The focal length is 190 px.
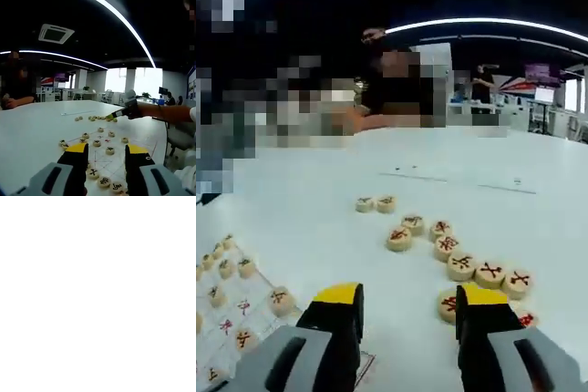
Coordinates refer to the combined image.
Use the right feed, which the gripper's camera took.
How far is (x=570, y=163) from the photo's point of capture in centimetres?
32.8

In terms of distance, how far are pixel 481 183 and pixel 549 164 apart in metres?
0.23

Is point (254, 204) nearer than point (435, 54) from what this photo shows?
Yes

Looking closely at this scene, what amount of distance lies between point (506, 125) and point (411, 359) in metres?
2.94

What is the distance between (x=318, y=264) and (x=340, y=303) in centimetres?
12.5

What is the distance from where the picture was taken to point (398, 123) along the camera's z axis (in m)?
0.90

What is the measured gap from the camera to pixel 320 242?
8.49 inches

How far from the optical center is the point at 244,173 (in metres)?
0.60

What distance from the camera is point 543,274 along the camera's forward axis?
0.413 feet

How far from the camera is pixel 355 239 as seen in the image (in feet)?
0.70

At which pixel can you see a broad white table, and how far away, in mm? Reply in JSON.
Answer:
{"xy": [551, 240], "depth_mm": 157}

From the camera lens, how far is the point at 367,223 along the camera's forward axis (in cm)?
23.8

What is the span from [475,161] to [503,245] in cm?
26.1

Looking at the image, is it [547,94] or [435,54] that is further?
[435,54]

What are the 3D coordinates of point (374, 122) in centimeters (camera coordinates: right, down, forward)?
(-8.8, -34.6, 86.0)

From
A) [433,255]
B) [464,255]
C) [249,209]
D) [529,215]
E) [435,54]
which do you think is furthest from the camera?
[435,54]

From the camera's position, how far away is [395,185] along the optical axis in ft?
1.06

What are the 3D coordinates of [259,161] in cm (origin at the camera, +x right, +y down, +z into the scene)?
(-63.7, -16.4, 74.8)
